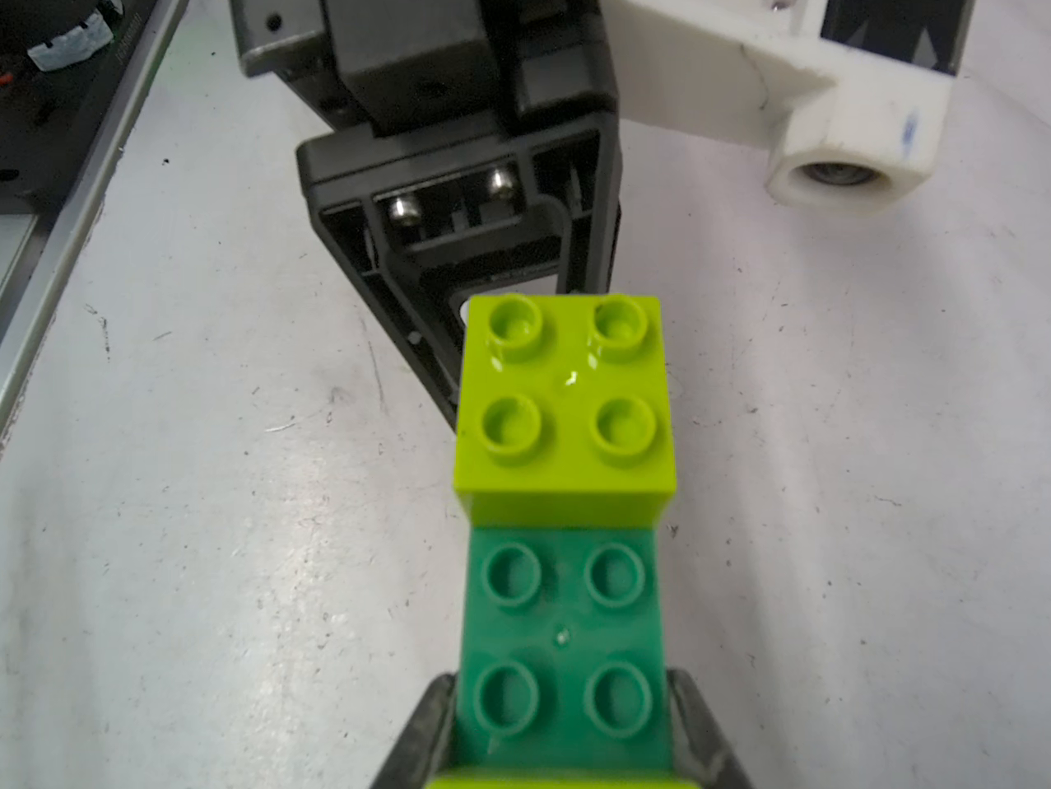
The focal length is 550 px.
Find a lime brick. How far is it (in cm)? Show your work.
Pixel: (565, 421)
Edges: (565, 296), (565, 526)
Size in the image = 526 - 296 = 230 px
Actual size ≈ 3.4 cm
Distance = focal length × actual size / size in the image = 550 × 3.4 / 230 = 8.1 cm
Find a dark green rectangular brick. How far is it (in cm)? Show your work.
Pixel: (560, 589)
Edges: (462, 648), (662, 650)
Size in the image = √((662 - 462)² + (650 - 648)²) = 200 px
Actual size ≈ 3.0 cm
Distance = focal length × actual size / size in the image = 550 × 3.0 / 200 = 8.2 cm
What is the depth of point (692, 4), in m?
0.118
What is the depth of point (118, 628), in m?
0.156
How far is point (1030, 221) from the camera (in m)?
0.238
